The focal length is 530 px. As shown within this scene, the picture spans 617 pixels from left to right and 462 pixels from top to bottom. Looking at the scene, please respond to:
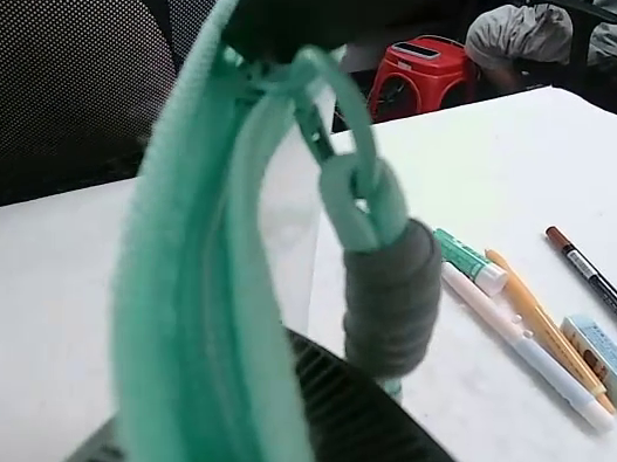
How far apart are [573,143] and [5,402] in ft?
1.930

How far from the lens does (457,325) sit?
0.358 metres

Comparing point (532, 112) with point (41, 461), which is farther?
point (532, 112)

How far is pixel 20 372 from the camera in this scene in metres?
0.319

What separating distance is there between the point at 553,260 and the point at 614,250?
0.055 m

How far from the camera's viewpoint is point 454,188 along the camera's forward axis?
0.512m

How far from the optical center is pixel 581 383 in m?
0.320

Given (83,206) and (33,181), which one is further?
(33,181)

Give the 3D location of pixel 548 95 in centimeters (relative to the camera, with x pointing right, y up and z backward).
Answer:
(32.1, 18.2, -72.3)

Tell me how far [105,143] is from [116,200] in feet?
0.777

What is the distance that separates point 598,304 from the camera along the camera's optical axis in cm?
38.1

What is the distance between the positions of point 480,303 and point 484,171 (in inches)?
8.58

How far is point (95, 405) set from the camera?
0.983ft

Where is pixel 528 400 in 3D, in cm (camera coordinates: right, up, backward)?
(12.6, -9.8, -31.1)

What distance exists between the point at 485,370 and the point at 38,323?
292 mm

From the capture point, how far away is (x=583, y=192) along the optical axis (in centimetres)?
50.9

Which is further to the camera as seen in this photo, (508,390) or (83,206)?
(83,206)

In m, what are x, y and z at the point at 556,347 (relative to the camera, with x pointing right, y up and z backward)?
(0.155, -0.073, -0.338)

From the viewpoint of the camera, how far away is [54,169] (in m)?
0.672

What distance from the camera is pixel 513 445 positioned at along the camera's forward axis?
0.287 meters

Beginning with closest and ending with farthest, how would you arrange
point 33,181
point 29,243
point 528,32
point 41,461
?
1. point 41,461
2. point 29,243
3. point 33,181
4. point 528,32

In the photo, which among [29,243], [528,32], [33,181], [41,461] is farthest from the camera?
[528,32]

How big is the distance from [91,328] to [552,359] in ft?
0.959
